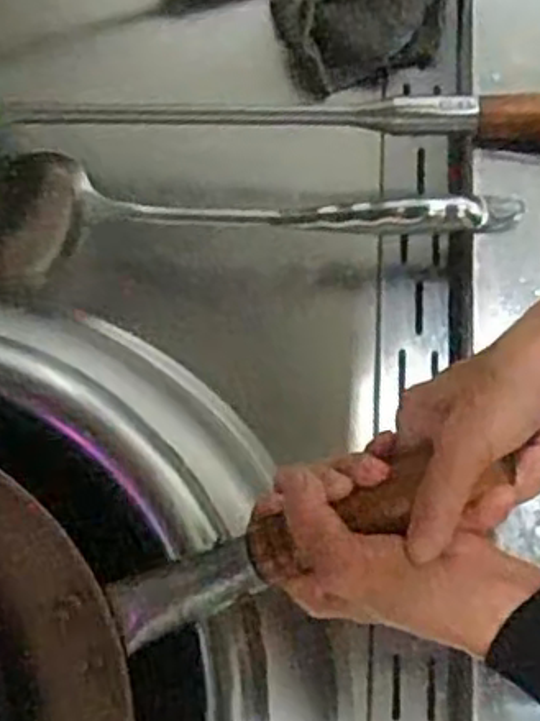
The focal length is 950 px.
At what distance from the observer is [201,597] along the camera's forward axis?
47.9 centimetres

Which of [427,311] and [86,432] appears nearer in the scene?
[86,432]

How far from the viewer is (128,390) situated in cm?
56.7

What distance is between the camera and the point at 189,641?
0.499 metres

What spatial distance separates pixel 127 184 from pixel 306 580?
334 millimetres

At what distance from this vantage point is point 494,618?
16.68 inches

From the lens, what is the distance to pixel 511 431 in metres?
0.413

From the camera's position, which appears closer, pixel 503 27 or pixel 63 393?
pixel 63 393

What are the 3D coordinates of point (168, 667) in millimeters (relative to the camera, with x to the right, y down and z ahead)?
(-54, 163, 498)

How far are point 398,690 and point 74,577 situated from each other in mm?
209

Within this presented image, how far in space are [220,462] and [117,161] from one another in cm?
23.7

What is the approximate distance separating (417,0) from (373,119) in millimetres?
117

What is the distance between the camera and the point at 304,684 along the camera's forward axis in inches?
21.63

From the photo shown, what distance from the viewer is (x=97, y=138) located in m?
0.656

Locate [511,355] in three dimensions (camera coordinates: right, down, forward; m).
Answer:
(0.106, -0.002, 0.411)

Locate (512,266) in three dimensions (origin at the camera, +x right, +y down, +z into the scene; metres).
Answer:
(0.153, -0.058, 0.594)

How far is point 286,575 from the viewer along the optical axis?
1.536ft

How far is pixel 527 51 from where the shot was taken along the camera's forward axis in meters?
0.644

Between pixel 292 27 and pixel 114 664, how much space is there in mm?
435

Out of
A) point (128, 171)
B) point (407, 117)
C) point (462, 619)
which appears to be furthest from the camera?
point (128, 171)

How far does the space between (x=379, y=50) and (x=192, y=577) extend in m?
0.400

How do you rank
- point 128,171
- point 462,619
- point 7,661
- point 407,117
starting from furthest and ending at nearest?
1. point 128,171
2. point 407,117
3. point 7,661
4. point 462,619

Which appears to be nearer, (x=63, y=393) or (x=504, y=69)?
(x=63, y=393)
